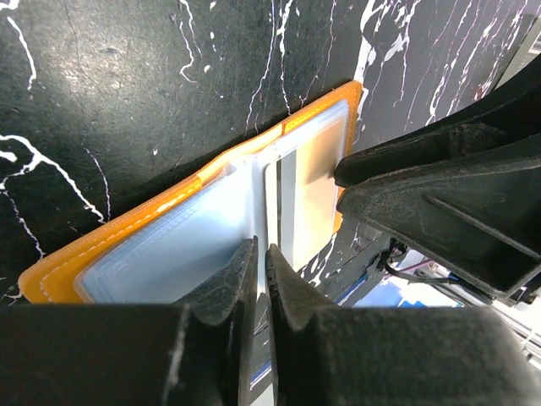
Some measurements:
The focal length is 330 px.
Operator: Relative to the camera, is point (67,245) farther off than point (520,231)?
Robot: Nope.
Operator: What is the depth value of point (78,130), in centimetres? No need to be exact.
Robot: 8 centimeters or so.
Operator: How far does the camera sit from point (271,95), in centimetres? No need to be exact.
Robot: About 12 centimeters.
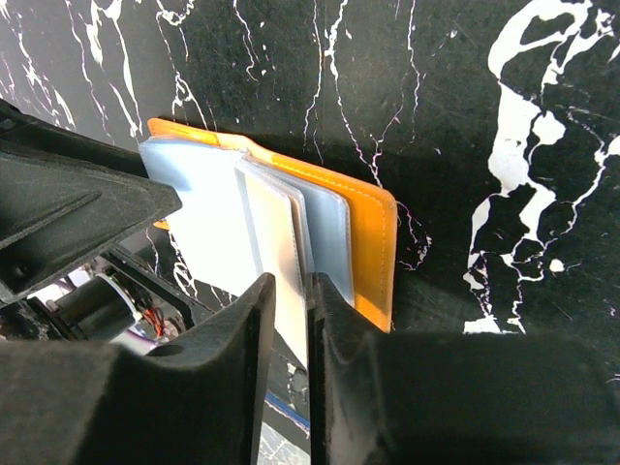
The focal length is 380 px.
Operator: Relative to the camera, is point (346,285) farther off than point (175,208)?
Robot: Nope.
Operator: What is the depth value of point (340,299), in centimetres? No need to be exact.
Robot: 11 centimeters or so.
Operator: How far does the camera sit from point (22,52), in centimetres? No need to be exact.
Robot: About 27 centimeters.
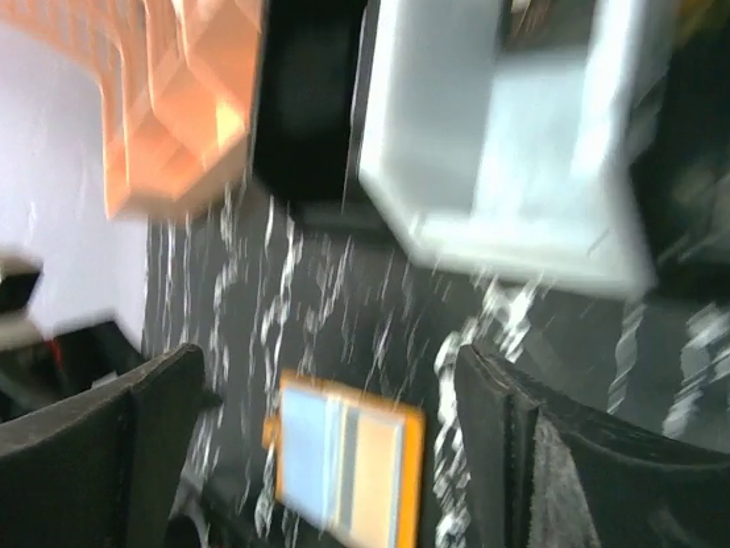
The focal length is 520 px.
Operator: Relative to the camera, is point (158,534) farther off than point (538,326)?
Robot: Nope.
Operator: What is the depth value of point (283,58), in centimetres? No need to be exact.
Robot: 34 centimeters or so.
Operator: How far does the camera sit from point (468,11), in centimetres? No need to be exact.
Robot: About 26 centimeters.
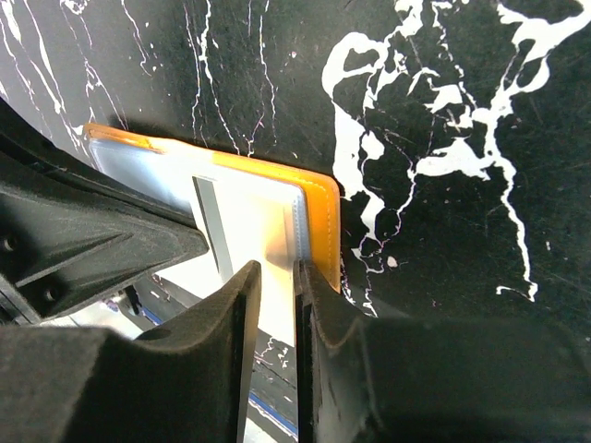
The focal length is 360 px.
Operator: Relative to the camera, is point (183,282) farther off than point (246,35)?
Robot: Yep.
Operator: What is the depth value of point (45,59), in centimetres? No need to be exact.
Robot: 20 centimeters or so.
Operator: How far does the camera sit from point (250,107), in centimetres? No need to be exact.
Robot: About 13 centimeters.
